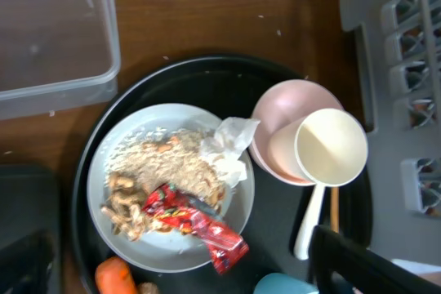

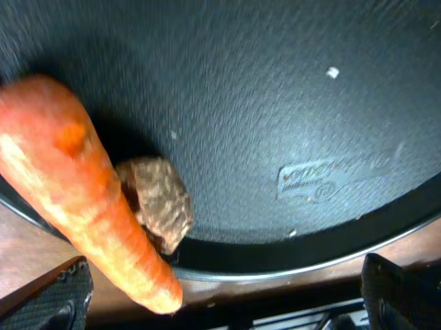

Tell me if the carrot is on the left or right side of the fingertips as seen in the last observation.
left
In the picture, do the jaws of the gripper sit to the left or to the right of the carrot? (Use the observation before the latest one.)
right
